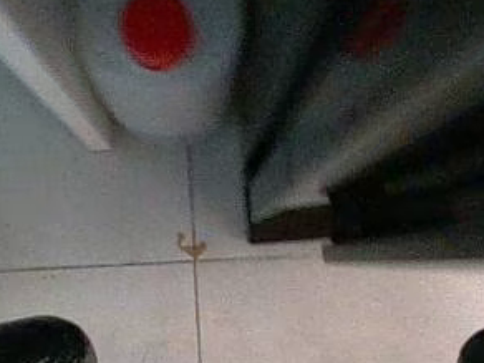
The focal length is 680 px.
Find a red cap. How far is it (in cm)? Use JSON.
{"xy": [156, 29], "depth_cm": 40.1}
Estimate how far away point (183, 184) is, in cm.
61.9
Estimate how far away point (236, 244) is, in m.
0.61
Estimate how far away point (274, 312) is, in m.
0.61
